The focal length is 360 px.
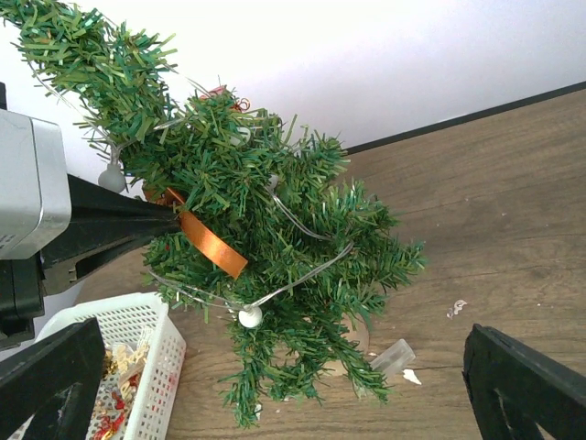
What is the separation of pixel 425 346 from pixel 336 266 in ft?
0.777

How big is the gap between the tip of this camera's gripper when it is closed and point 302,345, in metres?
0.175

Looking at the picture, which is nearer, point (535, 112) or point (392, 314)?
point (392, 314)

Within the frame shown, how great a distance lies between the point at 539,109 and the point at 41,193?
2.227 feet

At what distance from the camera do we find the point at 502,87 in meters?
0.606

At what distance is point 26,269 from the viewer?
15.3 centimetres

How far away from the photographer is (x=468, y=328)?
41.8 centimetres

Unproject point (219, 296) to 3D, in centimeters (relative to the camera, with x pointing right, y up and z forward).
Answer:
(-4.5, -4.8, 22.6)

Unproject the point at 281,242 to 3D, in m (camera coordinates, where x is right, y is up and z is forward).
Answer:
(-0.006, -0.015, 0.236)

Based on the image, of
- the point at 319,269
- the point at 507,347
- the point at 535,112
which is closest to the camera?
the point at 507,347

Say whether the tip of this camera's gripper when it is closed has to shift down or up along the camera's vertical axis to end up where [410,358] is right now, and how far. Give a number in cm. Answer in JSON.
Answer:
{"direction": "down", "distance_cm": 13.1}

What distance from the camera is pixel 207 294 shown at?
21.8 centimetres

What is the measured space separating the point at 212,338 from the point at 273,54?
0.473 m

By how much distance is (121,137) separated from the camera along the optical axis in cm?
20.9

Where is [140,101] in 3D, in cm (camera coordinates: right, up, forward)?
(-8.5, 6.7, 20.0)

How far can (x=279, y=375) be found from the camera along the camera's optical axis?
26.1 cm

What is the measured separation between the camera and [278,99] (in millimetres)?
657

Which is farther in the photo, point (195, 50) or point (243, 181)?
point (195, 50)

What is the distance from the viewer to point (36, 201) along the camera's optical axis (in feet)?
0.368

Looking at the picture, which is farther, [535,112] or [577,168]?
[535,112]

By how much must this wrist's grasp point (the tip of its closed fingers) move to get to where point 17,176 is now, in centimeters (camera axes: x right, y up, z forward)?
(-8.7, 4.8, 1.5)

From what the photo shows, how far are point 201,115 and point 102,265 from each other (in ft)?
0.352

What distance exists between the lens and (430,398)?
0.391 metres

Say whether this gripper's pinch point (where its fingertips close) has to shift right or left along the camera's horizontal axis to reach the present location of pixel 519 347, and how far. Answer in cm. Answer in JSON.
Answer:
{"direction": "right", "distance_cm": 5.1}

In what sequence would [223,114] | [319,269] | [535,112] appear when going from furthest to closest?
[535,112]
[319,269]
[223,114]

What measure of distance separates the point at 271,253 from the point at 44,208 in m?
0.143

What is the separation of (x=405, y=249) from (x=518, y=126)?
1.369ft
